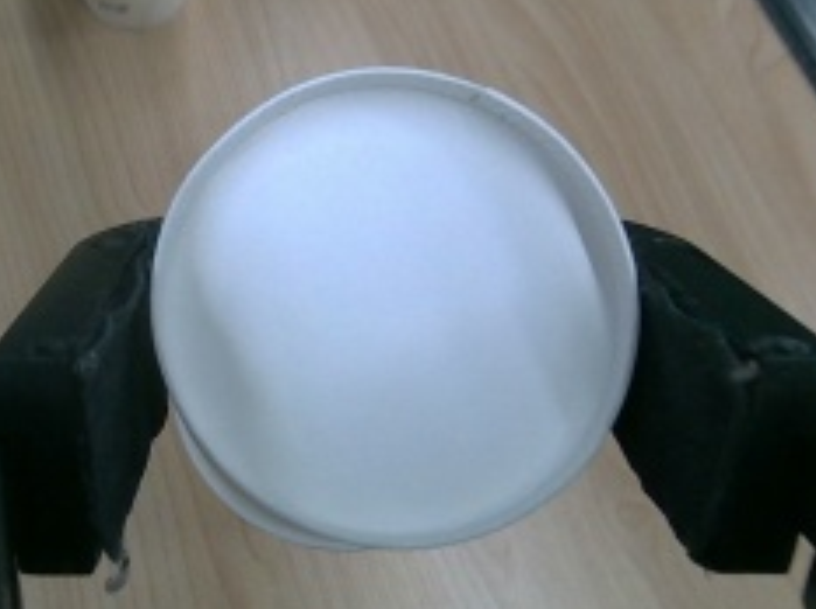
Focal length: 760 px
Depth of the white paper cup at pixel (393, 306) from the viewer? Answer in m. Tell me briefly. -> Depth: 0.087 metres.
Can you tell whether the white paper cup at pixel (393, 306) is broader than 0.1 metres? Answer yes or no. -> No
